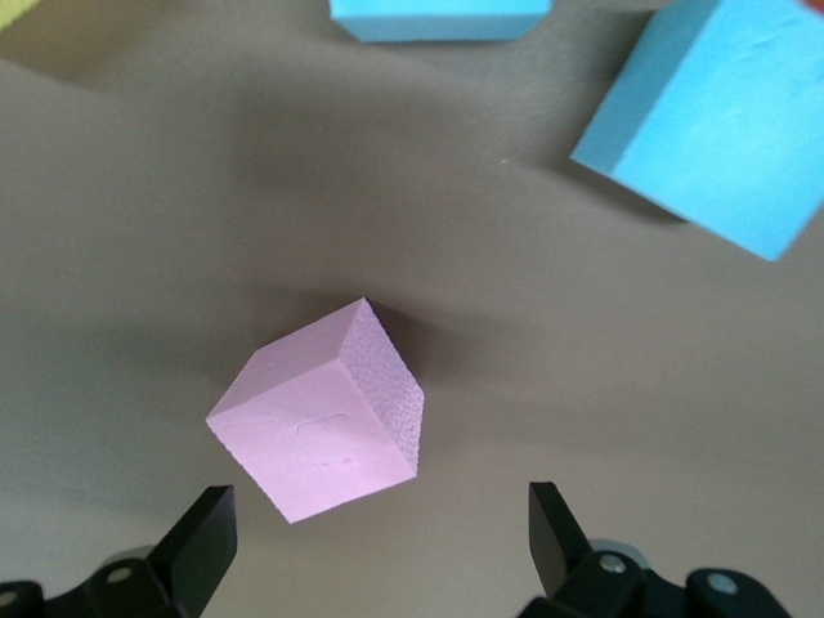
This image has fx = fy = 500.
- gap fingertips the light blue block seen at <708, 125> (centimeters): 14.9
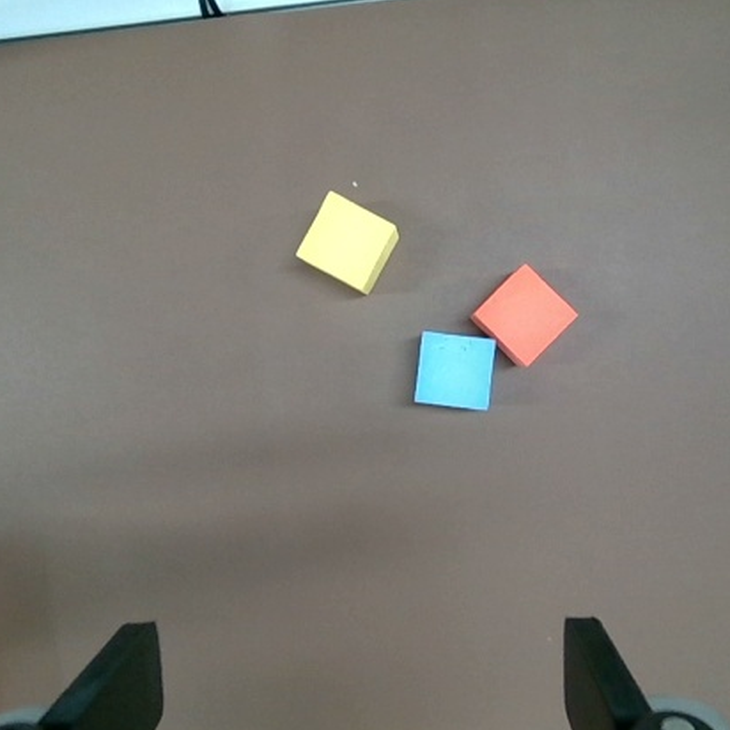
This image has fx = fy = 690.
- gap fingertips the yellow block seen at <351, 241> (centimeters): 43.3
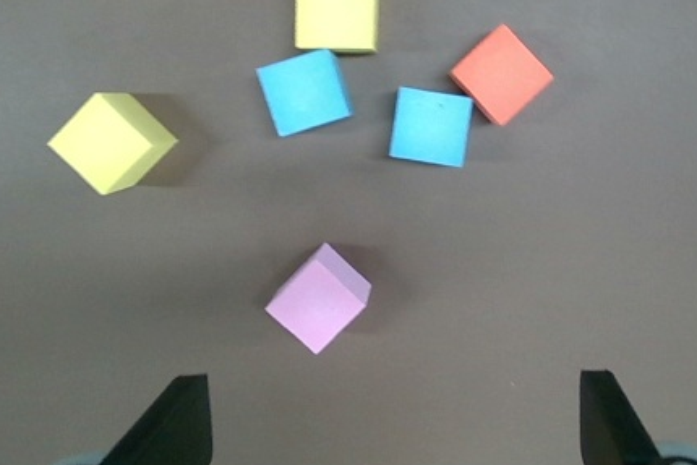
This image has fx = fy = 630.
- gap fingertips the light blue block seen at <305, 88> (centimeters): 38.5
